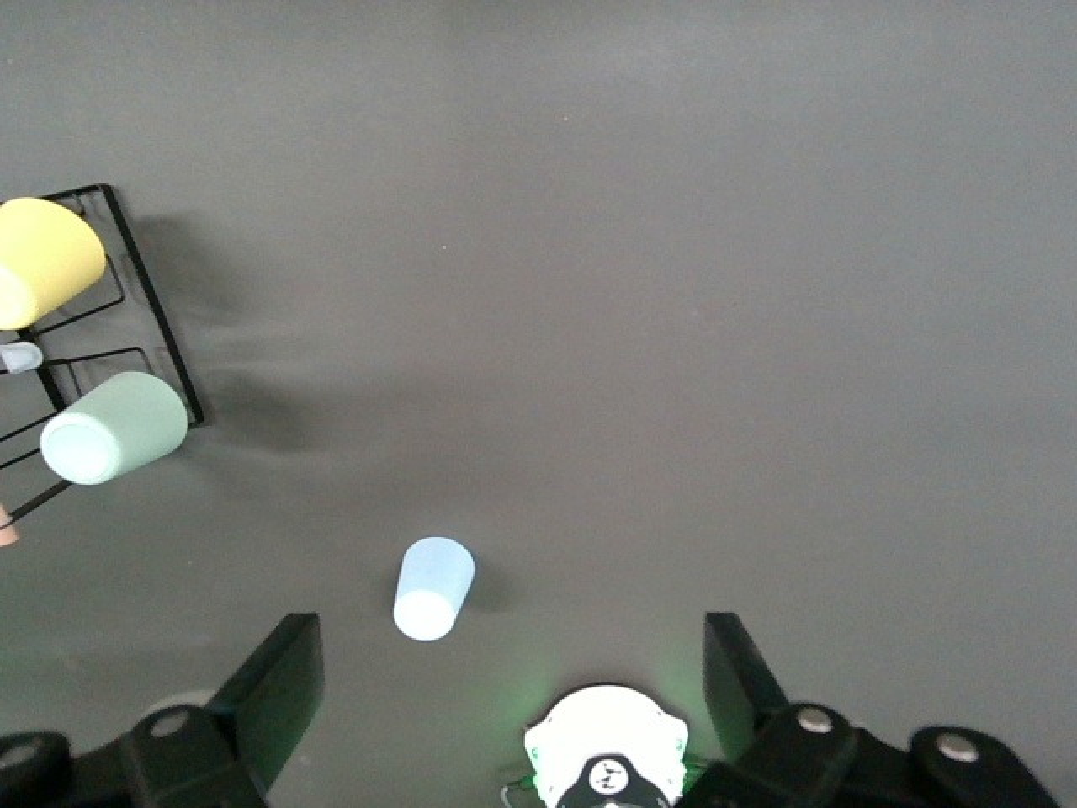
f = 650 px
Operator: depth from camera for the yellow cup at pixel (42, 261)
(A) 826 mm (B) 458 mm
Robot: B
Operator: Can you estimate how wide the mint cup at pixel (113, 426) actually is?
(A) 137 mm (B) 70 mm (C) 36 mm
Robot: B
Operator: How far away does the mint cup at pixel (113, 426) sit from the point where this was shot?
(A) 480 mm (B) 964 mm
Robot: A
